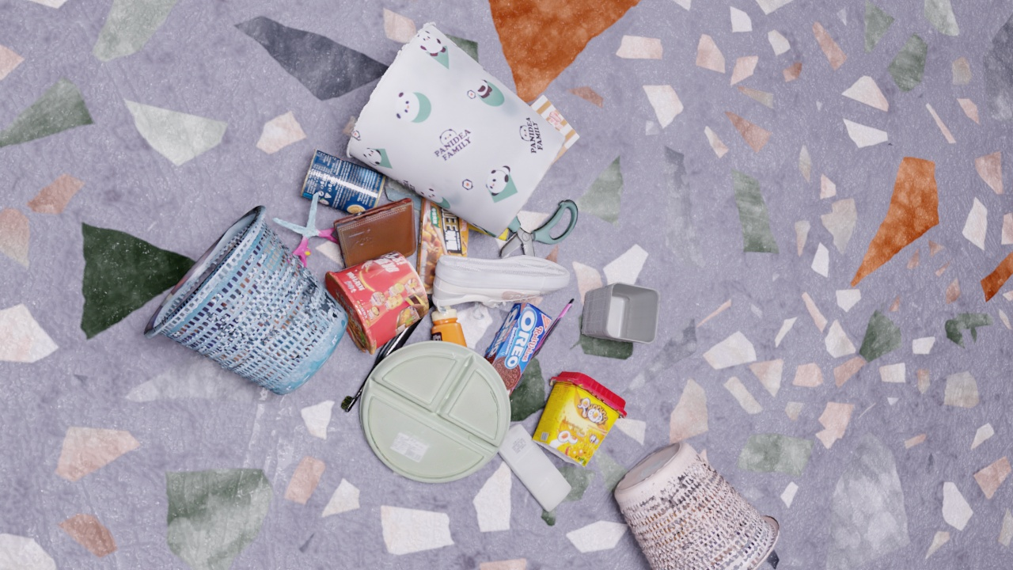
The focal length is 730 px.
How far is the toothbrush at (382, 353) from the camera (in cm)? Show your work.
Opposite edges: (431, 298), (341, 408)
Actual size across the view ≈ 22.1 cm
Size in the image = √((431 − 341)² + (408 − 298)²) = 142 px
Distance from the camera = focal length × actual size ÷ size in the image = 730 × 22.1 ÷ 142 = 113.6 cm
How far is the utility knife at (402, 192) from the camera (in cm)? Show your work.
Opposite edges: (385, 188), (506, 239)
Actual size across the view ≈ 21.4 cm
Size in the image = √((506 − 385)² + (239 − 188)²) = 131 px
Distance from the camera = focal length × actual size ÷ size in the image = 730 × 21.4 ÷ 131 = 119.3 cm
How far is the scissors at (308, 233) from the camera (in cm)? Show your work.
Opposite edges: (277, 218), (306, 266)
Actual size across the view ≈ 8.5 cm
Size in the image = √((306 − 277)² + (266 − 218)²) = 56 px
Distance from the camera = focal length × actual size ÷ size in the image = 730 × 8.5 ÷ 56 = 110.8 cm
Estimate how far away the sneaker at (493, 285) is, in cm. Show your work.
Opposite edges: (433, 282), (570, 280)
Actual size across the view ≈ 21.6 cm
Size in the image = √((570 − 433)² + (282 − 280)²) = 137 px
Distance from the camera = focal length × actual size ÷ size in the image = 730 × 21.6 ÷ 137 = 115.1 cm
